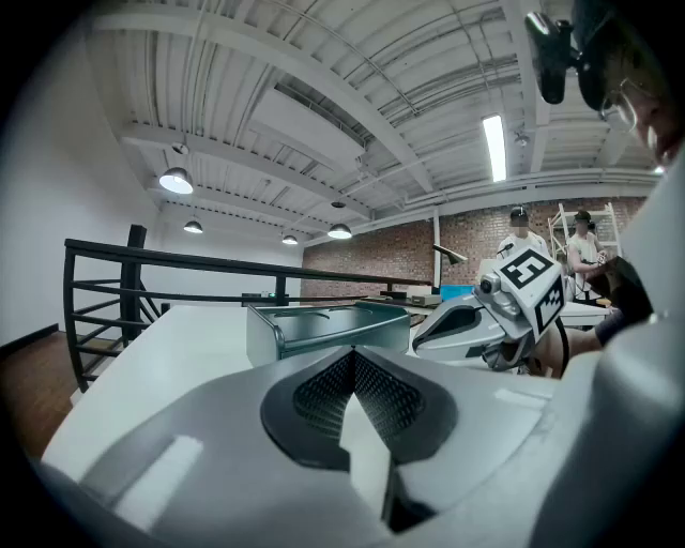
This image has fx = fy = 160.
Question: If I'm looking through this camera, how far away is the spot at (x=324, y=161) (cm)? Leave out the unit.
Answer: 220.8

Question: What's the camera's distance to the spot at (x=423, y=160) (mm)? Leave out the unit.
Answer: 2032

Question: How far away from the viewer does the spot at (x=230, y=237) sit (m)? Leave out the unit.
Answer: 4.457

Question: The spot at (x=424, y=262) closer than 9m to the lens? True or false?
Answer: true

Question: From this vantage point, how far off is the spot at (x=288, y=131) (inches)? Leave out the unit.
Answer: 61.7

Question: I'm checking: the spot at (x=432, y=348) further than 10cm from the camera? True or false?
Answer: true

